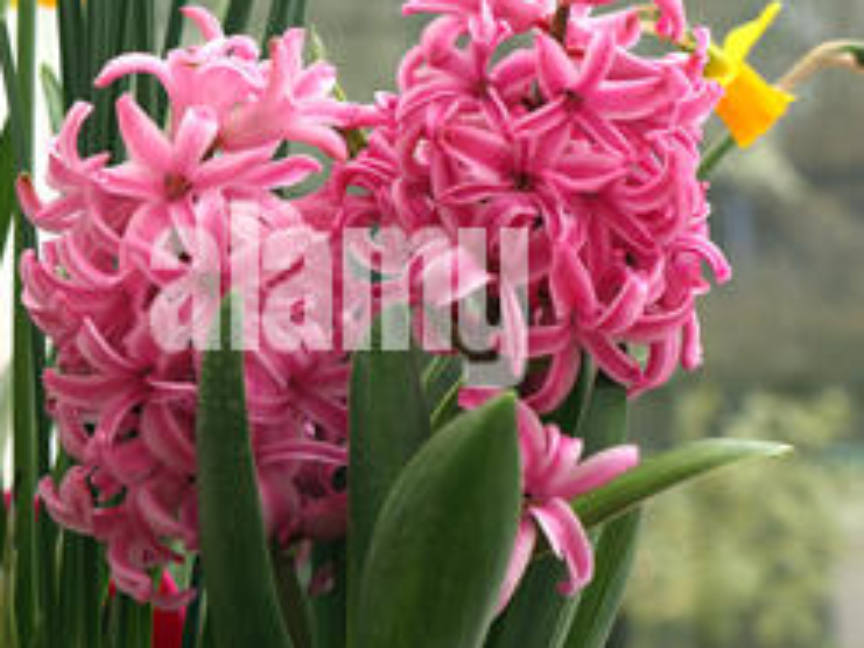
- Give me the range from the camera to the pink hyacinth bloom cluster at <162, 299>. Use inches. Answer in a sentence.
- The estimated depth of the pink hyacinth bloom cluster at <162, 299> from the camera is 24.8 inches.
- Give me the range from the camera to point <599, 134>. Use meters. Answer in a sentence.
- Along the camera's viewing axis, point <599, 134> is 0.621 meters out.
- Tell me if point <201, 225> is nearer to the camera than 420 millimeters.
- No
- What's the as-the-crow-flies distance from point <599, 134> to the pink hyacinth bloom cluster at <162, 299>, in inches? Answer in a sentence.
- A straight line from point <599, 134> to the pink hyacinth bloom cluster at <162, 299> would be 4.3 inches long.
